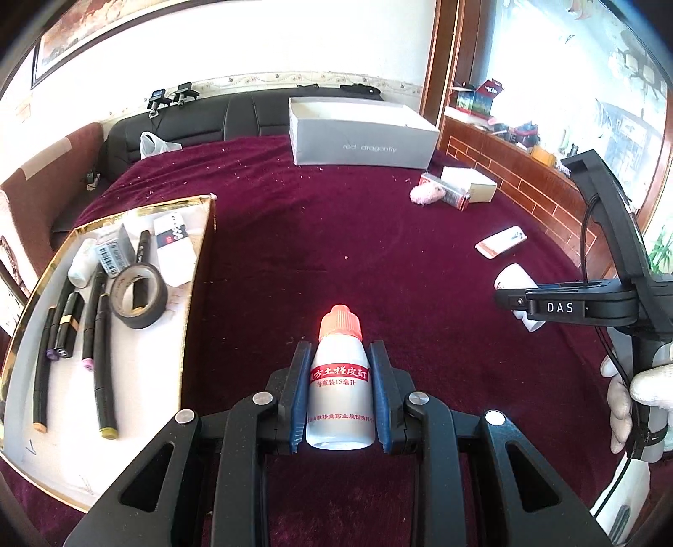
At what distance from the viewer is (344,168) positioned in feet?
1.445

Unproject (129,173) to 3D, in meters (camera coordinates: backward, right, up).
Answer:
(-0.409, -0.481, 0.257)

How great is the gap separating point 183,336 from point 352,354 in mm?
101

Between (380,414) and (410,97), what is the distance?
6.622 ft

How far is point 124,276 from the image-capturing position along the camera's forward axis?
0.172 m

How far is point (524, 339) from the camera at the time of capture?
0.205 metres

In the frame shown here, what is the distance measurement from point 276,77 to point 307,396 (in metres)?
1.726

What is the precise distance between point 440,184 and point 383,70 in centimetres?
155.8

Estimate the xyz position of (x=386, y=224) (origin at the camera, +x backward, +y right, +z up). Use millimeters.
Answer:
(-317, 62, 77)

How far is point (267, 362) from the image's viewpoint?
174 millimetres

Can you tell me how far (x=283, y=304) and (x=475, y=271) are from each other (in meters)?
0.217

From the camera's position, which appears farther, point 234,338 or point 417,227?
point 417,227

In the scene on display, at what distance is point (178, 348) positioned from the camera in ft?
0.546

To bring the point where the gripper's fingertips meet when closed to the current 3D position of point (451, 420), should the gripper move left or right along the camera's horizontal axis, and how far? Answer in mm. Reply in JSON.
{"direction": "right", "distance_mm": 34}

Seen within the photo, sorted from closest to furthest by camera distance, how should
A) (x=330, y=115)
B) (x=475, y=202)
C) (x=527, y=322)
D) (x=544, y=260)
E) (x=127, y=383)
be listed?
(x=127, y=383) → (x=527, y=322) → (x=544, y=260) → (x=475, y=202) → (x=330, y=115)

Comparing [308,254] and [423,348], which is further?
[308,254]

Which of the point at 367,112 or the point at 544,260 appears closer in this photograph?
the point at 544,260

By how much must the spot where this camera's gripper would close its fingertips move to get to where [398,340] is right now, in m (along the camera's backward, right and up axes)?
(-0.068, 0.049, -0.009)

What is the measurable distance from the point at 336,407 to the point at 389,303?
0.151 metres

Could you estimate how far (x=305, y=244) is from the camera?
0.272m

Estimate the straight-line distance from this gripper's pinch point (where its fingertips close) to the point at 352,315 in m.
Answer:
0.022

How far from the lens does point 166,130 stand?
975mm

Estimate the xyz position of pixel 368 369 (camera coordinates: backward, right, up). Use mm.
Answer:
(-101, 13, -34)

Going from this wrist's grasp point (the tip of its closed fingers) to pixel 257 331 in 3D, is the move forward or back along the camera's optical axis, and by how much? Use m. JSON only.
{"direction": "forward", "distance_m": 0.060}

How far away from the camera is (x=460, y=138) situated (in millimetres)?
1081

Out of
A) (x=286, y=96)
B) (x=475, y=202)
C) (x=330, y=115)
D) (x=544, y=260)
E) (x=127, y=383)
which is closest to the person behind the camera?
(x=127, y=383)

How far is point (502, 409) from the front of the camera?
0.156 meters
